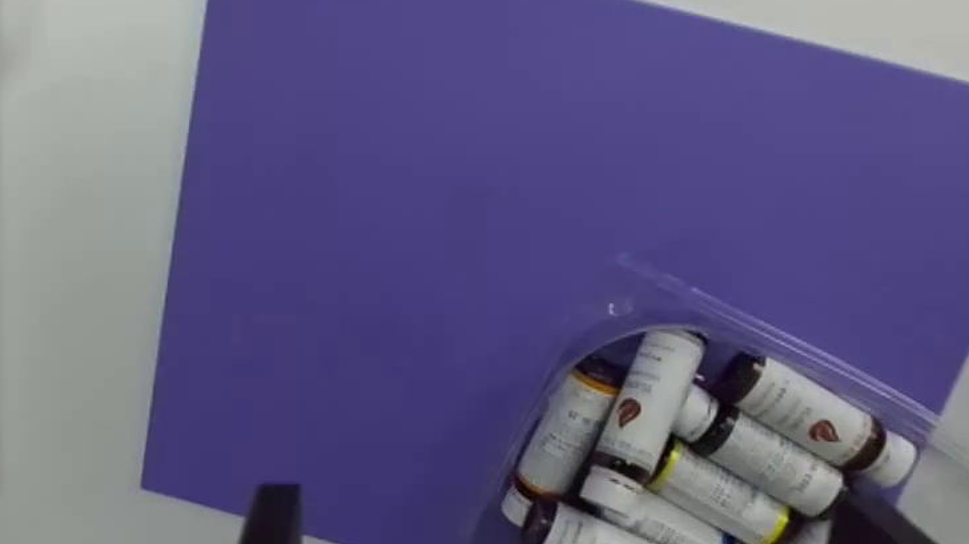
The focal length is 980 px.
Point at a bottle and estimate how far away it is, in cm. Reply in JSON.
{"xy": [651, 402], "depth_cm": 37.6}
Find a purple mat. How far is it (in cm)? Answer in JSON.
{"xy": [381, 237], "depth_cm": 40.4}
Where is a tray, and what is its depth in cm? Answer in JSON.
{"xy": [952, 496], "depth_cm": 41.3}
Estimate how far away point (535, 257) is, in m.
0.398
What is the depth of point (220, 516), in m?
0.468
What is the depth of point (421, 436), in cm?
43.6
